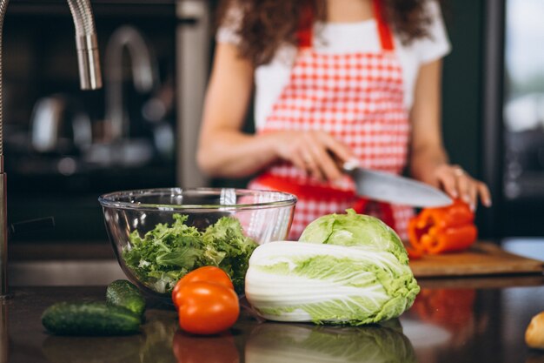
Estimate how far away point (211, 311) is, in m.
1.009
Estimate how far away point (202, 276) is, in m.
1.053
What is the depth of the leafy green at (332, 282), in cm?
105.3
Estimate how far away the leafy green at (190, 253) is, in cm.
113.4
